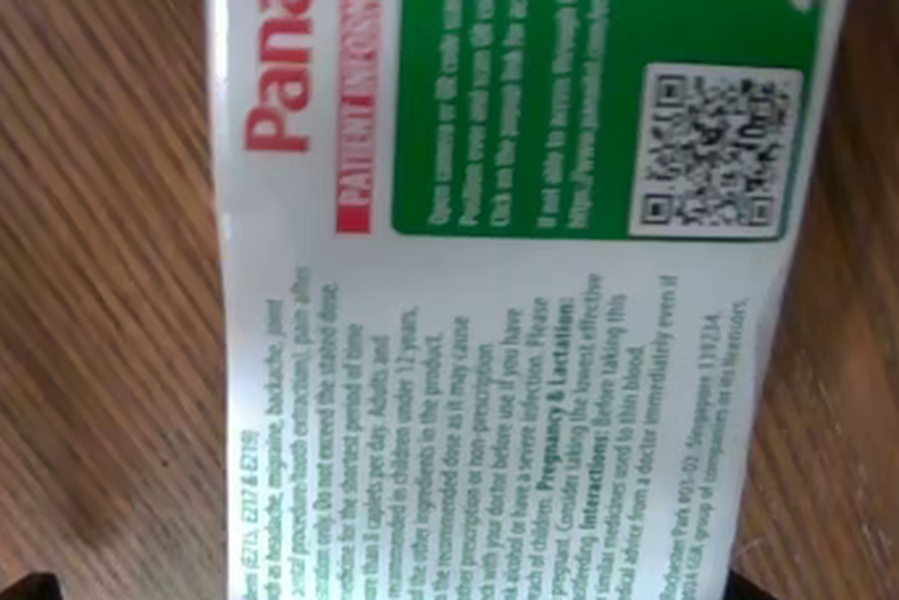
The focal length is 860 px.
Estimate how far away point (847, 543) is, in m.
0.114
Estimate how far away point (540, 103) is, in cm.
6.2
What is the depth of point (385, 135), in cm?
6.3
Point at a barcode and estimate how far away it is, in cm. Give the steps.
Pixel: (718, 111)
Edges: (712, 237), (721, 66)
Size in pixels = sqrt((721 - 712)^2 + (237 - 66)^2) = 171 px
Physical size ≈ 1.3 cm
Distance = focal length * physical size / size in pixels = 860 * 1.3 / 171 = 6.5 cm
